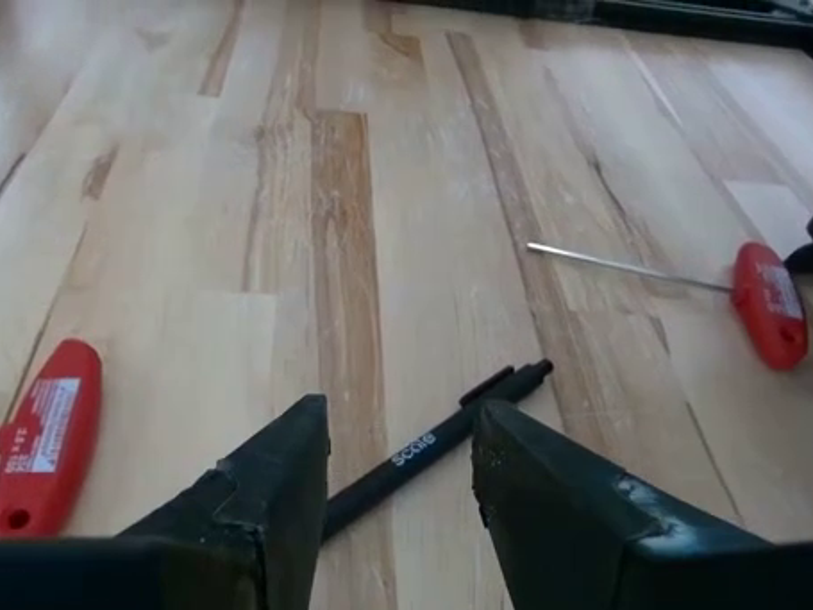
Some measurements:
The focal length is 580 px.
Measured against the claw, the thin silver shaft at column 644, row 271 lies right.
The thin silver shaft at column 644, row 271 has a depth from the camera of 287 mm.
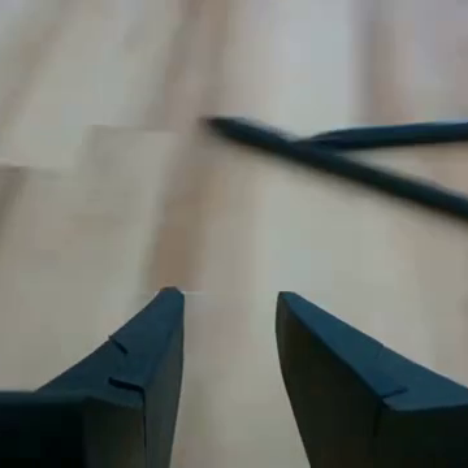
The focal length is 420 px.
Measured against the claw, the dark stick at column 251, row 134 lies right.
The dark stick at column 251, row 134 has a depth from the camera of 209 mm.
